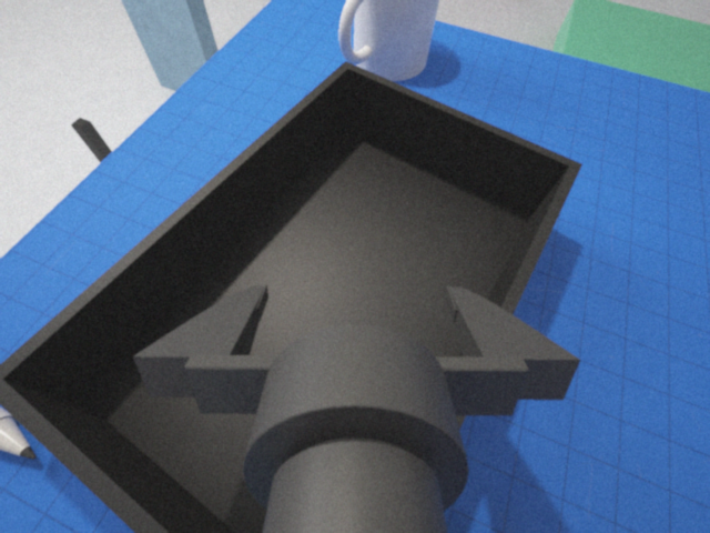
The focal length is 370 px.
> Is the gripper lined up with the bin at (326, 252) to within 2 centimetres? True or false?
False.
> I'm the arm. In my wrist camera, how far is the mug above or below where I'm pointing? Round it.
11 centimetres up.
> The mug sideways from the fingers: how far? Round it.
3 centimetres right.
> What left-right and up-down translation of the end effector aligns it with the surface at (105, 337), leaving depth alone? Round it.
13 centimetres left; 3 centimetres down.
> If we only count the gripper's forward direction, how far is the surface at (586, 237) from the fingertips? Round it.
11 centimetres.
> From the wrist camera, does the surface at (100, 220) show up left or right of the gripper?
Left.
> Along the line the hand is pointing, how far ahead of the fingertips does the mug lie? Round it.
23 centimetres.
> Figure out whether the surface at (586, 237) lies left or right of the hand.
Right.
